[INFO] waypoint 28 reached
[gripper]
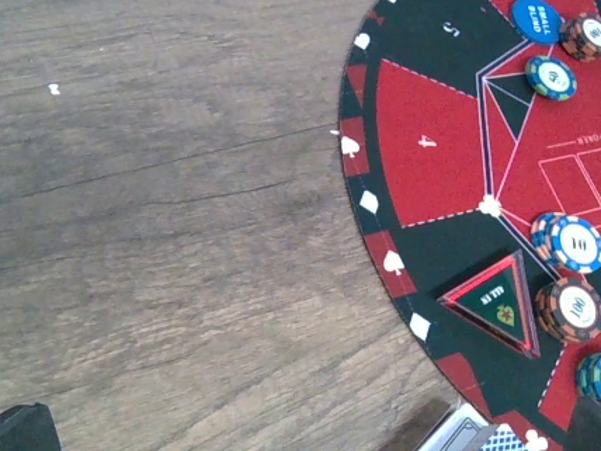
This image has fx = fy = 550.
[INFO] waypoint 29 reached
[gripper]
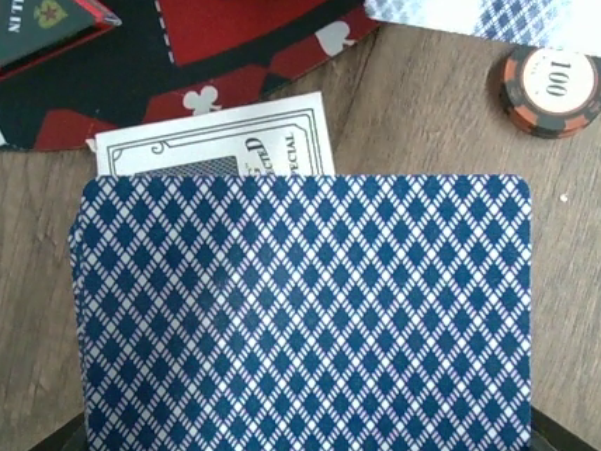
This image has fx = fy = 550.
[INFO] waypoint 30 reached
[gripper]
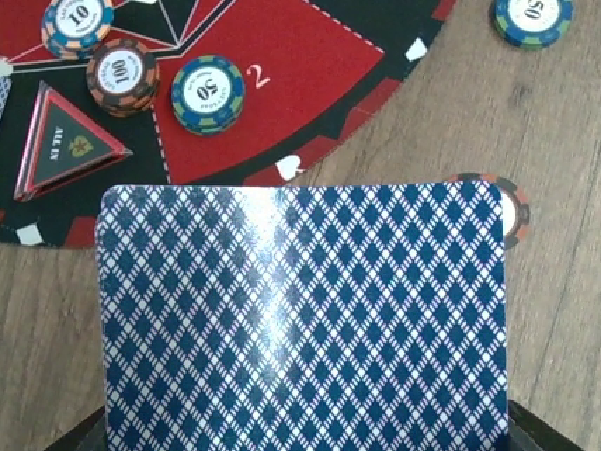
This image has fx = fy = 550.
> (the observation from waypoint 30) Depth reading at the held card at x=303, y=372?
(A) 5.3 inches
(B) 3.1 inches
B
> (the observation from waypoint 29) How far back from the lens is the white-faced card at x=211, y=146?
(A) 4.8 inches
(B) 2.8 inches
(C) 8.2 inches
C
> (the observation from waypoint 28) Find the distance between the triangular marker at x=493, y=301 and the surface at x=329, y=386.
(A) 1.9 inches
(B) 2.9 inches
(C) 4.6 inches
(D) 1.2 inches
C
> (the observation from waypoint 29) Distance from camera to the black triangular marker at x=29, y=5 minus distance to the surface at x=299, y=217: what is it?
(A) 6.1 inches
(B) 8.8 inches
A
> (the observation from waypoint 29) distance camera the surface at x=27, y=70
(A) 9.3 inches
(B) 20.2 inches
A
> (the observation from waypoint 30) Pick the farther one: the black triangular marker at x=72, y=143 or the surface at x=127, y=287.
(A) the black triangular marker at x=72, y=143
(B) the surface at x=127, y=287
A
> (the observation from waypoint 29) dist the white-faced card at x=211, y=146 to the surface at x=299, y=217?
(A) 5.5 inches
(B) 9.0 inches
A
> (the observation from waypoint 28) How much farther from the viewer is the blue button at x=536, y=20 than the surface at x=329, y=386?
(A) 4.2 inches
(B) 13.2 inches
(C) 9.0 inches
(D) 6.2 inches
D
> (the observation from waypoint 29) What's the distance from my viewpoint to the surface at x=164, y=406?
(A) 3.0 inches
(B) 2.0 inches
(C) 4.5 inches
A
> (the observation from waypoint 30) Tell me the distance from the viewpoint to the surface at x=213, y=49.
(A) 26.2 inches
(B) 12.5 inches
B
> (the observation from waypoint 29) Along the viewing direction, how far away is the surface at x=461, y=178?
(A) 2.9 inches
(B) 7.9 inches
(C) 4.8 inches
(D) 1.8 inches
A
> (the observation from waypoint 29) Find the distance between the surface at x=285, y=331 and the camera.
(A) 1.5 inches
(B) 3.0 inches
B
